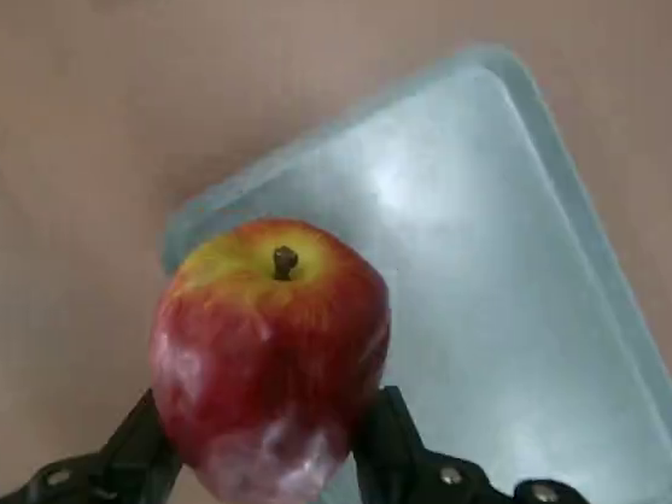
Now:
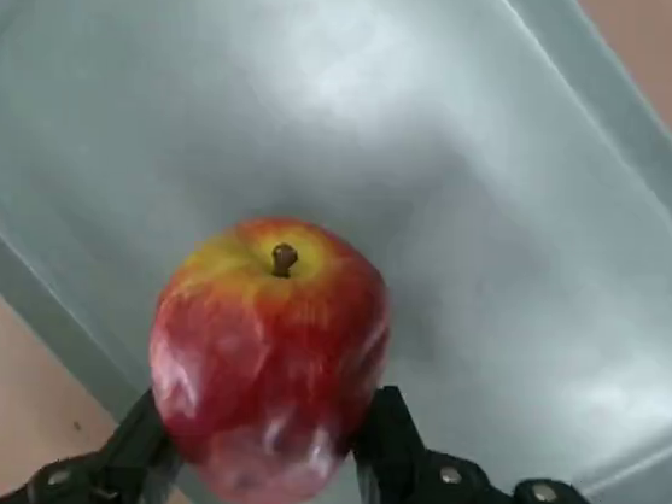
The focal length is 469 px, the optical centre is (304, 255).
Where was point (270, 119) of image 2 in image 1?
[431, 285]
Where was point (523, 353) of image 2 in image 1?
[548, 448]
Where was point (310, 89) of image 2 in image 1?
[460, 274]
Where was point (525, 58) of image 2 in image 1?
[585, 284]
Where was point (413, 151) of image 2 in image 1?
[512, 321]
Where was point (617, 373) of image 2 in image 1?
[600, 468]
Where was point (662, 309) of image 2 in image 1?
[632, 434]
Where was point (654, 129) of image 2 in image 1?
[645, 337]
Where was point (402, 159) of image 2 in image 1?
[504, 324]
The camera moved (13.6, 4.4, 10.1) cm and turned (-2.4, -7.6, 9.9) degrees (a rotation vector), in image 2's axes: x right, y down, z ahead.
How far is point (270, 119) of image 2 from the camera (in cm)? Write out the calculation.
Same point in image 1: (431, 285)
Lens distortion: small
Corrected for the turn = (431, 285) rotated by (2.4, 7.6, -9.9) degrees = (502, 238)
Disparity in x = 502 − 270 = 232 px
Pixels from centre = 502 − 304 = 198 px
Depth = (focal length × move right − pixels from centre × move ahead) ÷ disparity = (469 × 13.6 − 198 × 10.1) ÷ 232 = (6378.4 − 1999.8) ÷ 232 = 4378.6 ÷ 232 = 18.9 cm
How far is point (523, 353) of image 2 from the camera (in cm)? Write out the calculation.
Same point in image 1: (548, 448)
Lens distortion: small
Corrected for the turn = (548, 448) rotated by (2.4, 7.6, -9.9) degrees = (660, 388)
Disparity in x = 660 − 523 = 137 px
Pixels from centre = 660 − 304 = 356 px
Depth = (focal length × move right − pixels from centre × move ahead) ÷ disparity = (469 × 13.6 − 356 × 10.1) ÷ 137 = (6378.4 − 3595.6) ÷ 137 = 2782.8 ÷ 137 = 20.3 cm
